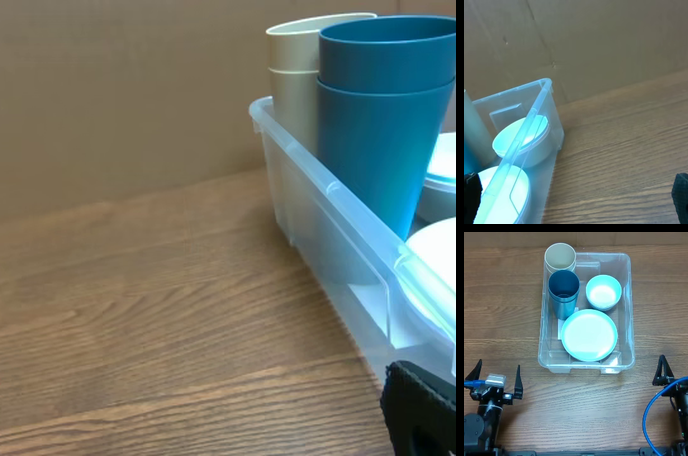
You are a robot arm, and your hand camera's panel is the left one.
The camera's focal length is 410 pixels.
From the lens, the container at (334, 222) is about 24.7 centimetres away.
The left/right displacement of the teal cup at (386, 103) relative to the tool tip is 12.6 centimetres to the right.
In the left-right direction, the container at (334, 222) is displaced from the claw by 9.1 centimetres to the right.
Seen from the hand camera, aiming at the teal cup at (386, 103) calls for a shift up.
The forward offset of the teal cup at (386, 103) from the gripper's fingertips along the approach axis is 19.3 centimetres.
